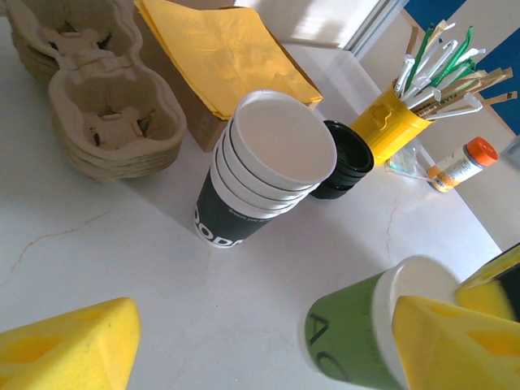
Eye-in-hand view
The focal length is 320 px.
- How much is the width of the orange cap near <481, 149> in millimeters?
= 52
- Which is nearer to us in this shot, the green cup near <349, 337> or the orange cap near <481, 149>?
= green cup
